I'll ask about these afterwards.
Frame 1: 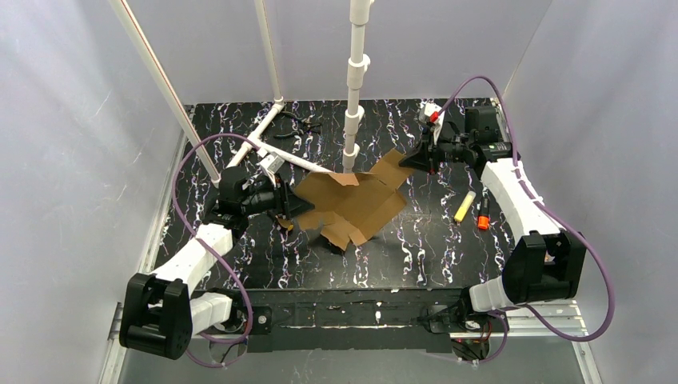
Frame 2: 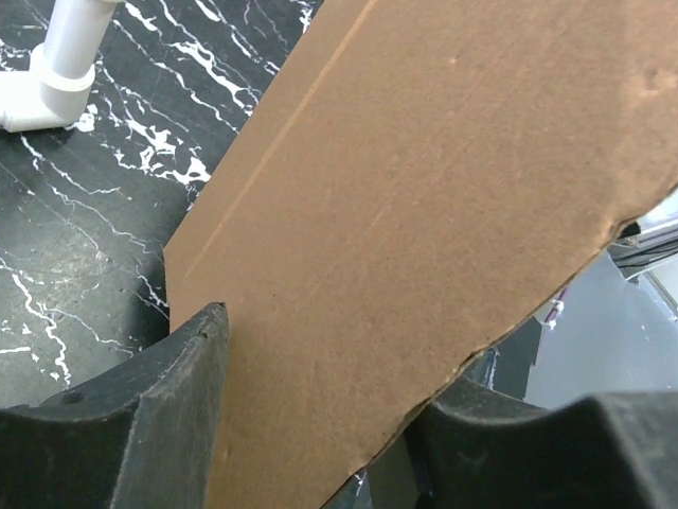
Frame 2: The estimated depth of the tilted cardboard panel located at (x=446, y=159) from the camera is 95 mm.
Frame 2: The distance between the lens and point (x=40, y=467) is 42 mm.
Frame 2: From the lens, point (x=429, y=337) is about 85 mm away.
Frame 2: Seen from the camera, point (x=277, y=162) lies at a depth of 163 mm.
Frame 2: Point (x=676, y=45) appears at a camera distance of 75 mm.
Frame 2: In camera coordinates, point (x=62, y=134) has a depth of 281 mm.
